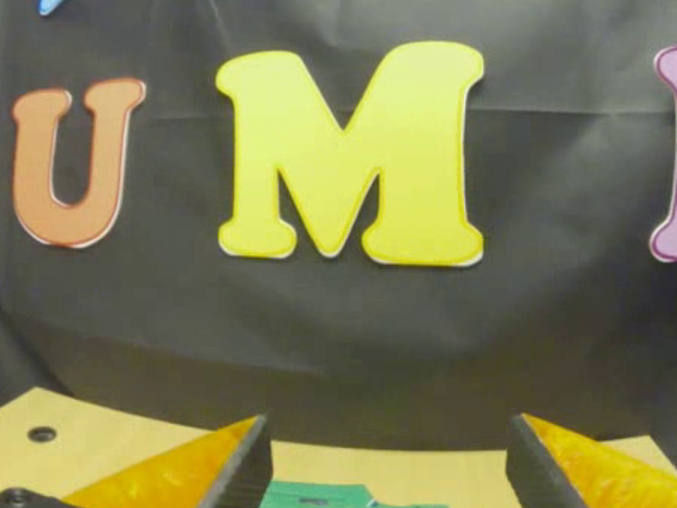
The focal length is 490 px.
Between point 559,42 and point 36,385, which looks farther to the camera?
point 36,385

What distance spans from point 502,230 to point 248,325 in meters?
0.366

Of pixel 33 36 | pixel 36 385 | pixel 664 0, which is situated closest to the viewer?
pixel 664 0

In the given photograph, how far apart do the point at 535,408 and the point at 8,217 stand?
94.1 cm

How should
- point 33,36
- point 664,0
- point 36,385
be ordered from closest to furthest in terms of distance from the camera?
1. point 664,0
2. point 33,36
3. point 36,385

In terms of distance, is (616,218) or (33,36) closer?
(616,218)

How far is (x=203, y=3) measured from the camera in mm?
598

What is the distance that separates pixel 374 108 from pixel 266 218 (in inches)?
8.33

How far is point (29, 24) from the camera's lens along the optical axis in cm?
66.2

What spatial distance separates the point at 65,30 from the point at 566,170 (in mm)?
828

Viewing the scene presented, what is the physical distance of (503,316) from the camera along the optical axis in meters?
0.570

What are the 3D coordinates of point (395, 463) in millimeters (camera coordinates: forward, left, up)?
(658, -77, -360)

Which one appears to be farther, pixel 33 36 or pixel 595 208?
pixel 33 36

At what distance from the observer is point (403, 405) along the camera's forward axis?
2.117ft

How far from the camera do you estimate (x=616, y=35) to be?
471mm

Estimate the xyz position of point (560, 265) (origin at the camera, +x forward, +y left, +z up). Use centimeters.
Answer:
(53.7, -26.7, -1.9)

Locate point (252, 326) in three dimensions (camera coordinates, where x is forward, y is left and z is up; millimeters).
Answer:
(652, 119, -115)

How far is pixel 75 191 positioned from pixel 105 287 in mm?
178

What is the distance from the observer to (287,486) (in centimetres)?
60.1

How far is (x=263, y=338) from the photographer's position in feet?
2.138

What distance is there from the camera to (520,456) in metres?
0.131

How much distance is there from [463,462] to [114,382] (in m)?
0.585

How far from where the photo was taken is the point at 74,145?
66.8cm
